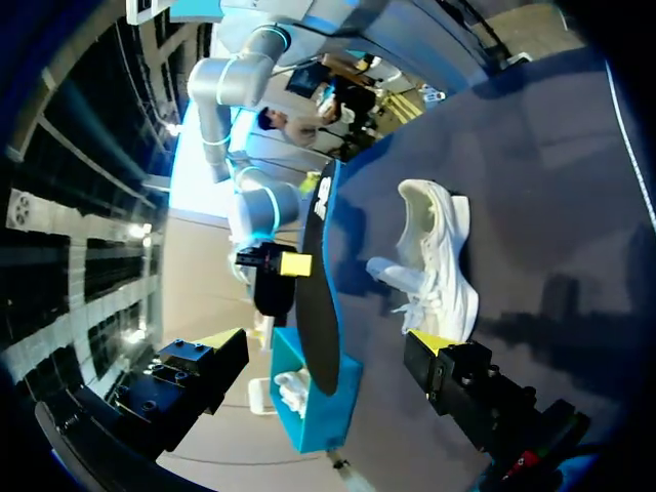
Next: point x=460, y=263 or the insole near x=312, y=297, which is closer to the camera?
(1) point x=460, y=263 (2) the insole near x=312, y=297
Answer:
2
